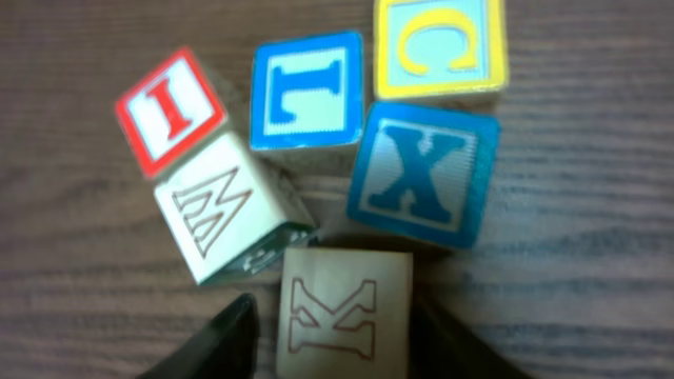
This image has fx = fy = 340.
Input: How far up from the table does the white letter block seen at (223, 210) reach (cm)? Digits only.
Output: 3.1
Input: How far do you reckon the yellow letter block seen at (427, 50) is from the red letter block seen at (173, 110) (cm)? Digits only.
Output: 7.1
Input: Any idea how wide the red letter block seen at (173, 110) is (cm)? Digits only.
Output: 2.9
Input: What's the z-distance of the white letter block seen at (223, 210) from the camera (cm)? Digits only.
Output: 8.8
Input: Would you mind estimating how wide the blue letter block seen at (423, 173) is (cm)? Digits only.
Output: 2.9
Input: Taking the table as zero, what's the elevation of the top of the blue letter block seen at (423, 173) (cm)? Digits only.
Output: 3.1
